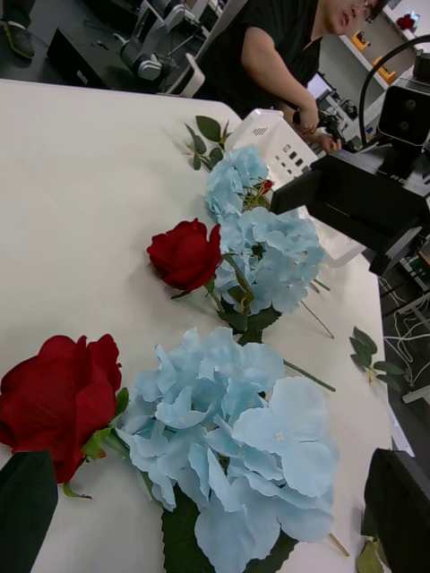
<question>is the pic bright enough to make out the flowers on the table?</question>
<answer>Yes, the table is well lit and the flowers are easy to make out.</answer>
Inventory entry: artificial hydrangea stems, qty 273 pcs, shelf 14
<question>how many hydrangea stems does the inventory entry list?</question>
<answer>The entry lists 273 pcs.</answer>
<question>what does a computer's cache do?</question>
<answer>It keeps frequently used data close at hand so it can be accessed faster.</answer>
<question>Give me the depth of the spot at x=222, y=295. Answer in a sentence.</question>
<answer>Seen from the camera, the spot at x=222, y=295 lies at a depth of 0.433 meters.</answer>
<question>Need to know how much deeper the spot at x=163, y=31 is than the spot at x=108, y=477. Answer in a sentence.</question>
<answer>From the camera, the spot at x=163, y=31 is more distant than the spot at x=108, y=477 by 1.805 meters.</answer>
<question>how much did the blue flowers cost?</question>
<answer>I can't tell the price of the blue flowers from a photo.</answer>
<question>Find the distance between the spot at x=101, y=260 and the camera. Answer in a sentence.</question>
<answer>In camera coordinates, the spot at x=101, y=260 has a depth of 0.348 meters.</answer>
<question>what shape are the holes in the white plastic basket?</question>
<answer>small and roughly rectangular</answer>
